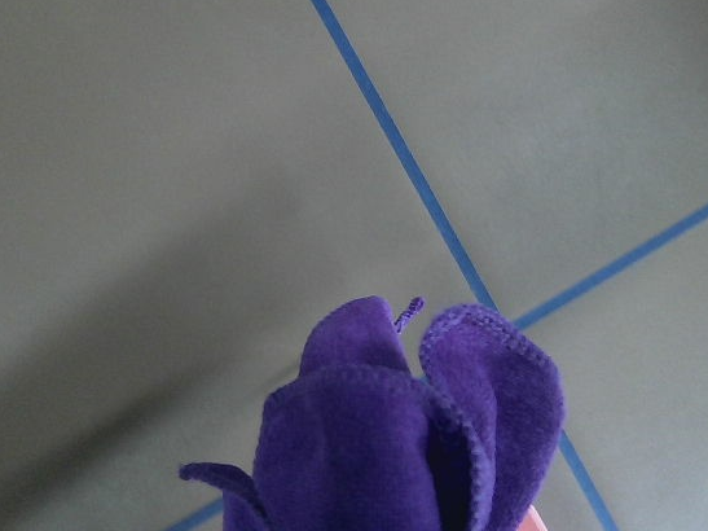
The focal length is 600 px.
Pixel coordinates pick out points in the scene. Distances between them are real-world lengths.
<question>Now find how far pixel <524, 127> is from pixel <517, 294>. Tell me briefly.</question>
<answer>I get 12.9 cm.</answer>
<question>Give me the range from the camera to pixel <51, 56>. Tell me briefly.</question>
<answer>Roughly 41.5 cm.</answer>
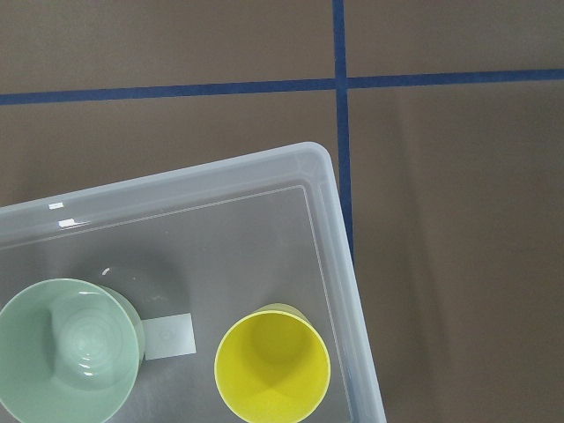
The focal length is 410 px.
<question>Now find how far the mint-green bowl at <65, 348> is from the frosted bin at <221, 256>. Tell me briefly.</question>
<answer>I get 15.4 cm.</answer>
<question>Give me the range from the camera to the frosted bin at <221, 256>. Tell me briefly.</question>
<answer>Roughly 35.8 cm.</answer>
